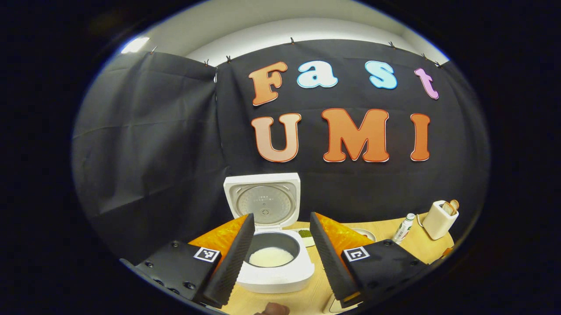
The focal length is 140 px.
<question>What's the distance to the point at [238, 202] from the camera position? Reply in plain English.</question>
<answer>I'd say 0.434 meters.</answer>
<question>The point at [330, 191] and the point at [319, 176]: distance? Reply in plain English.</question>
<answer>About 0.124 meters, straight-line.</answer>
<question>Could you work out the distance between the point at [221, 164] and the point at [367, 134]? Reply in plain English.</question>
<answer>Looks like 0.994 meters.</answer>
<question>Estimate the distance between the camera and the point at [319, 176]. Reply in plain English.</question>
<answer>It's about 0.764 meters away.</answer>
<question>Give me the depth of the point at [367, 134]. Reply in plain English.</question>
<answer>Estimated at 0.622 meters.</answer>
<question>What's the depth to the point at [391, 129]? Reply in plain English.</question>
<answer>Roughly 0.561 meters.</answer>
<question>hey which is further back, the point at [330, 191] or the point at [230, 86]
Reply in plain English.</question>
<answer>The point at [230, 86], it's more distant.</answer>
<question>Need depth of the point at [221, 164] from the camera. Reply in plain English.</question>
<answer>Depth: 0.992 meters.</answer>
